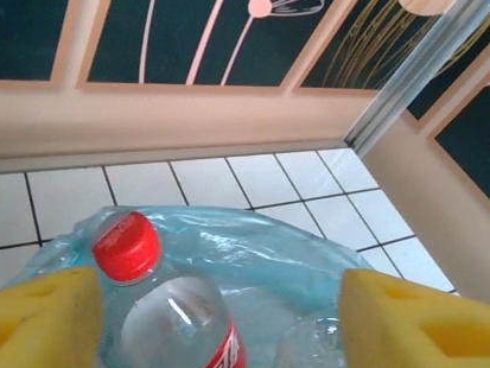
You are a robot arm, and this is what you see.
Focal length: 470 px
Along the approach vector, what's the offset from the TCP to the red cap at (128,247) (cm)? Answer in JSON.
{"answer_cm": 9.6}
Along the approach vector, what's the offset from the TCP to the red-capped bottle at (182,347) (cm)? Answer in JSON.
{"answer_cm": 9.3}
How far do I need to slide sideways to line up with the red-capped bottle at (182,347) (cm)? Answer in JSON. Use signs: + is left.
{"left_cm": 1.7}
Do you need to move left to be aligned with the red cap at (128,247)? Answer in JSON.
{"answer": true}
